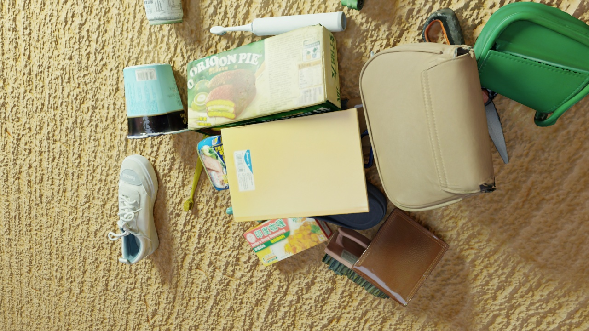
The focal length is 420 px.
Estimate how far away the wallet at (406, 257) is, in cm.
65.9
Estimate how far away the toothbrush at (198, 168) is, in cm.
80.7
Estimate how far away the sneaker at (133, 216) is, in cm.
87.0
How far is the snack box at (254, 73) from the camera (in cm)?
63.4
